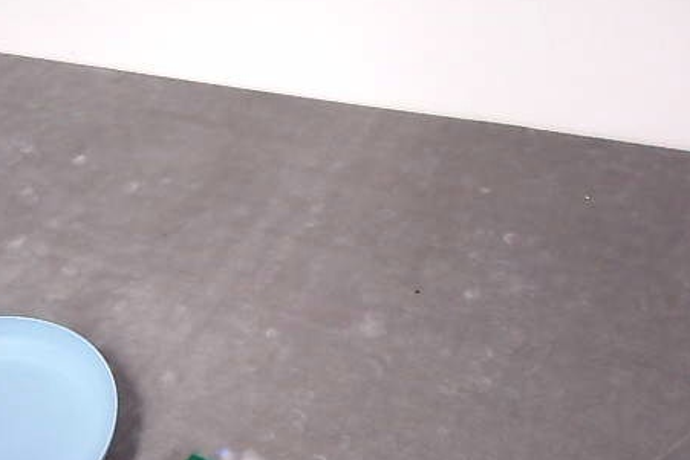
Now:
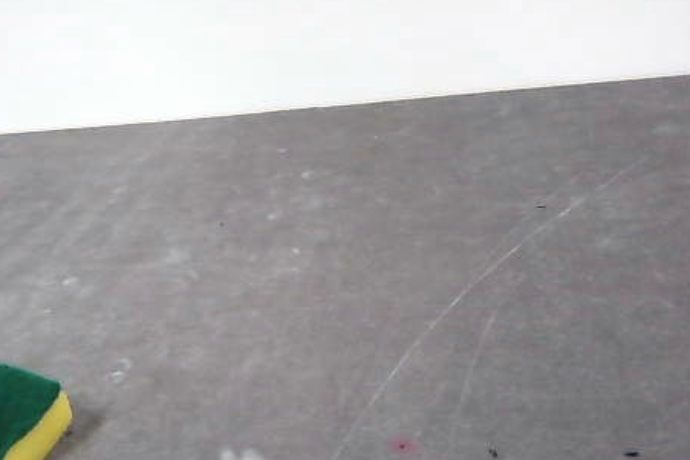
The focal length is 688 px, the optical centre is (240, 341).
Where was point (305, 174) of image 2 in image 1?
[507, 238]
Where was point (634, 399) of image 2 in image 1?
out of view
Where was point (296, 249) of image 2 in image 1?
[490, 352]
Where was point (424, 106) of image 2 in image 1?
[645, 159]
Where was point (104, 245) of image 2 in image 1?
[303, 289]
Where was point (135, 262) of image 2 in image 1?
[332, 324]
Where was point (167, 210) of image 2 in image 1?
[364, 254]
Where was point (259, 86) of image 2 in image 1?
[472, 92]
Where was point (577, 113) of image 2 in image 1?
out of view
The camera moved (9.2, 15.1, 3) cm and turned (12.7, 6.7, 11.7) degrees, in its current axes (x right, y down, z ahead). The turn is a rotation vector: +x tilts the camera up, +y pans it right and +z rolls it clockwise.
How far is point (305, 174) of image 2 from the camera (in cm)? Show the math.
Match in image 1: (507, 238)
Lens distortion: small
Corrected for the turn = (507, 238) rotated by (-12.7, -6.7, -11.7) degrees = (405, 350)
Disparity in y = 350 - 174 = 176 px
Pixels from centre = 350 - 341 = 9 px
Depth = (focal length * move down - pixels from centre * move ahead) / disparity = (688 * 15.1 - 9 * 3) / 176 = (10388.8 - 27) / 176 = 10361.8 / 176 = 58.9 cm
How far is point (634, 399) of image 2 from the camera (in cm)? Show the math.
Match in image 1: out of view, so can't triangulate
Depth: about 30.7 cm
